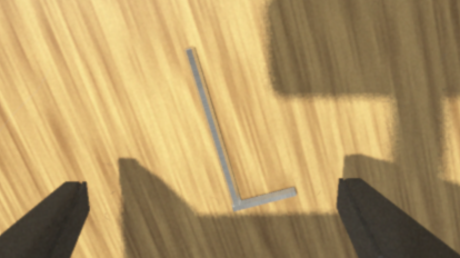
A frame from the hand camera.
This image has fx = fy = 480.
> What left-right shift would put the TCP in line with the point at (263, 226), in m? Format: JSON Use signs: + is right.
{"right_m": 0.021}
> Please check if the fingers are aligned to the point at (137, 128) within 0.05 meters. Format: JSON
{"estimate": true}
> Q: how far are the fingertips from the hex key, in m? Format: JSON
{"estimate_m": 0.035}
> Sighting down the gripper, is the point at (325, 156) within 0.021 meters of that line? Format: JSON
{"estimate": false}
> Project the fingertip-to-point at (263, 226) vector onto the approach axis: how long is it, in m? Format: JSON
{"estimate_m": 0.038}
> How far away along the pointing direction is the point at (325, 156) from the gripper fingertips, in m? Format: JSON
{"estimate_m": 0.039}
